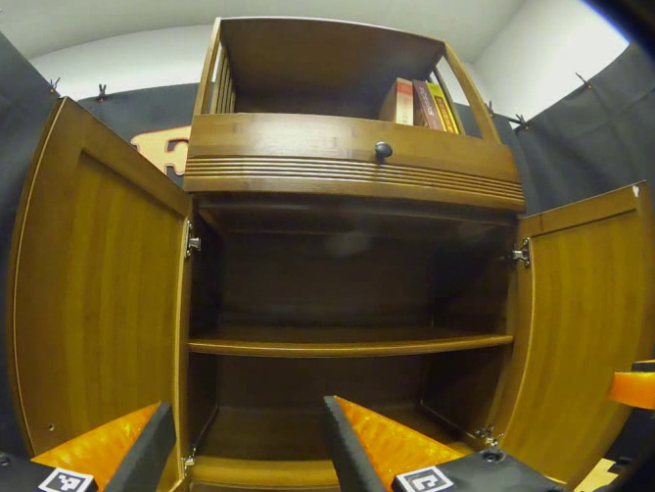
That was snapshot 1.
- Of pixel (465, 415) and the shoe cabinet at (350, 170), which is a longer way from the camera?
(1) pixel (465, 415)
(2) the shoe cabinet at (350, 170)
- (1)
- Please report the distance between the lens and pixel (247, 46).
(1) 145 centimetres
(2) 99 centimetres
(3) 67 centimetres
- (3)
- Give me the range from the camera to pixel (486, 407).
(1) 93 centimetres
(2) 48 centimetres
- (2)
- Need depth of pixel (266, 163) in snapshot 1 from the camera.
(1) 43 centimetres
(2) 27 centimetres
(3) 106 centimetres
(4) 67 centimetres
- (1)
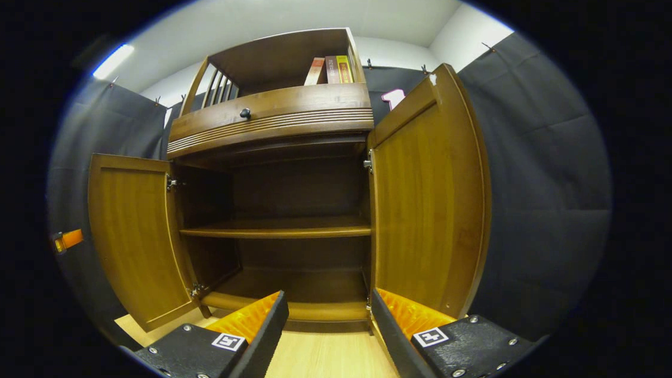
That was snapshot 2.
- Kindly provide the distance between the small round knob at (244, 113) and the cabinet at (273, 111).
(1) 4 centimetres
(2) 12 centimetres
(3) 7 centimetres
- (3)
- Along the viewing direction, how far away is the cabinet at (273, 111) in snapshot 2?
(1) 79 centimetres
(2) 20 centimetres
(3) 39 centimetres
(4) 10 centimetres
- (3)
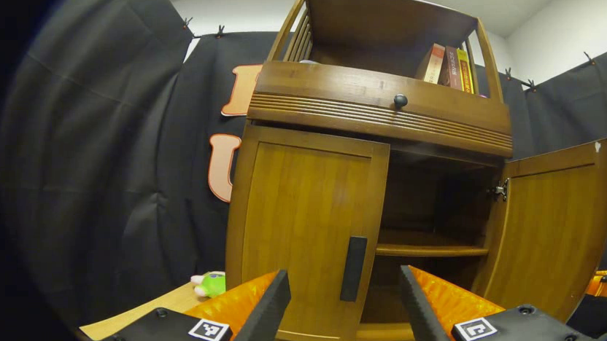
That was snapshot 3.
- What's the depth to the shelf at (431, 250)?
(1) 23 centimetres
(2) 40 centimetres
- (2)
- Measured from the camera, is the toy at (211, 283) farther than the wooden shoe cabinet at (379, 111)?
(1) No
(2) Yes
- (2)
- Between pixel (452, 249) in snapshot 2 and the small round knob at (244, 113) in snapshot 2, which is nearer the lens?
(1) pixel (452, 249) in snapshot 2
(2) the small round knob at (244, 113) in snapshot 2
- (1)
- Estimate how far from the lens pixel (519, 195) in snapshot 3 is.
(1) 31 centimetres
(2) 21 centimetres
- (1)
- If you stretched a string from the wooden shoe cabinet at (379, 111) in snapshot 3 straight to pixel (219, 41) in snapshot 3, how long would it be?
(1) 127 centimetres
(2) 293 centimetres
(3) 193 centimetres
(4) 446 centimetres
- (1)
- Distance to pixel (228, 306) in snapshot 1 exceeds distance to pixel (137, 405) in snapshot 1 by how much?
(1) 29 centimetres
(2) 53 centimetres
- (2)
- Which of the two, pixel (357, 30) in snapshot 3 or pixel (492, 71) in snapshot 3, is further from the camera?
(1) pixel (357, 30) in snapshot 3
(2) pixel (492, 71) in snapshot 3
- (1)
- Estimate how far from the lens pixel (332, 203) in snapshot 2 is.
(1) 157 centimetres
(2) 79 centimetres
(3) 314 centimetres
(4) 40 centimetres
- (2)
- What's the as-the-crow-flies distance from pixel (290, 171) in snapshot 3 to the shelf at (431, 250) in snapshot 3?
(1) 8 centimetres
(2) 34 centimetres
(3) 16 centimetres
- (2)
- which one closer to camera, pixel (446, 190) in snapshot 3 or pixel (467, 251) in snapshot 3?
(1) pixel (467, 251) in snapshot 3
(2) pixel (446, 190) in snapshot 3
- (1)
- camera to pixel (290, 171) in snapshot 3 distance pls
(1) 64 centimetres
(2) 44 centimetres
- (2)
